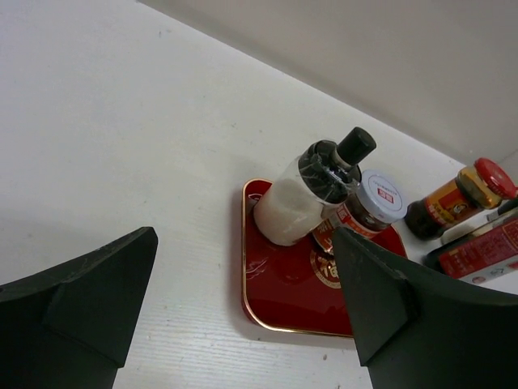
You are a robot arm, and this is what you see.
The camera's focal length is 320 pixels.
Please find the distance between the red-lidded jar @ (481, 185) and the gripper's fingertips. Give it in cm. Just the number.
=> 39.6
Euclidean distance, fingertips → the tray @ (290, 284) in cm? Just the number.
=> 19.1
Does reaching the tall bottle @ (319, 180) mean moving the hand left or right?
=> right
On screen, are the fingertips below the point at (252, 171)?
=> yes
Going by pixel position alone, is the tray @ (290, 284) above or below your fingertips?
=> below
